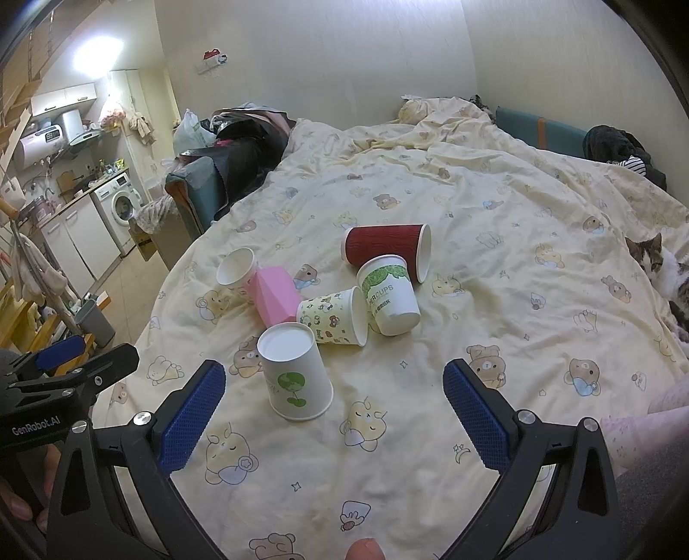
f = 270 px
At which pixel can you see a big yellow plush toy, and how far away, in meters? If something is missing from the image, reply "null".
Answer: null
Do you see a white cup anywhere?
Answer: Yep.
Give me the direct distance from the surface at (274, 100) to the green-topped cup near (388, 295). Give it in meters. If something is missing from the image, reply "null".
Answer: 1.673 metres.
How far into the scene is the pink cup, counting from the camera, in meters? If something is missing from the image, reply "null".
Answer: 0.331 metres.
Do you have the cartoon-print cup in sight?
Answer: Yep.
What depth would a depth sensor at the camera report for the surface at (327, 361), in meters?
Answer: 0.302 metres.
